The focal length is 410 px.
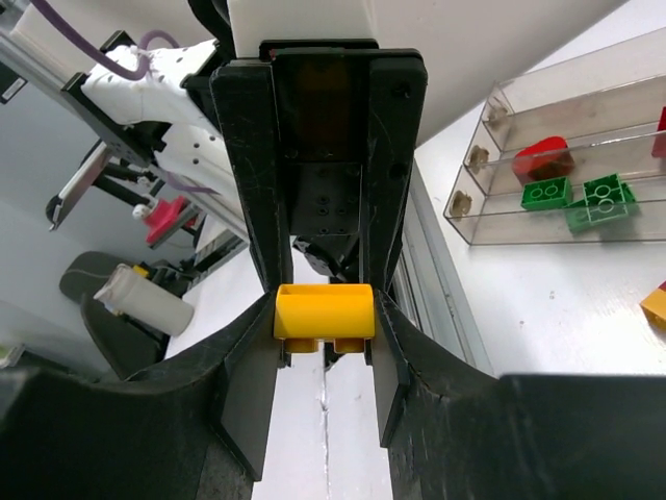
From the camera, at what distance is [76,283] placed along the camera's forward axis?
252.6 cm

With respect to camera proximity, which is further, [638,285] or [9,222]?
[9,222]

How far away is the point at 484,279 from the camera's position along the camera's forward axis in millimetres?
471

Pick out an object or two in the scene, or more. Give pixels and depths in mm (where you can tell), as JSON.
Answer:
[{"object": "clear three-channel plastic tray", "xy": [594, 89]}, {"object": "red rounded brick", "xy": [541, 158], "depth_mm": 465}]

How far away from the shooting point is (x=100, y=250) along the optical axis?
2.554 m

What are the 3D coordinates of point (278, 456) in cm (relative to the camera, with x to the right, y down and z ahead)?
(-8.2, 26.9, 52.1)

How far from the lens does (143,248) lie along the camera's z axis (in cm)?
263.0

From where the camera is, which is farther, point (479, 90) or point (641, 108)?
point (479, 90)

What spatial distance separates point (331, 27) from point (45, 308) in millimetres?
2969

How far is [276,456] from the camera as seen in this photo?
1.719 feet

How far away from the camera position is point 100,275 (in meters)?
2.554

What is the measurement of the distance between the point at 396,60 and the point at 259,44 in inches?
2.14

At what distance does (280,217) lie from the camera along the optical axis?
0.565ft

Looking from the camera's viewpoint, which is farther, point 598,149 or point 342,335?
point 598,149

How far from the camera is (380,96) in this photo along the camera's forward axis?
0.508 feet

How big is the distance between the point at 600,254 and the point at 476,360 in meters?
0.162

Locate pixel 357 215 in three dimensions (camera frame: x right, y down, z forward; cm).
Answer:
(0.8, -1.7, 21.8)

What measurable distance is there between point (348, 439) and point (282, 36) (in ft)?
1.414
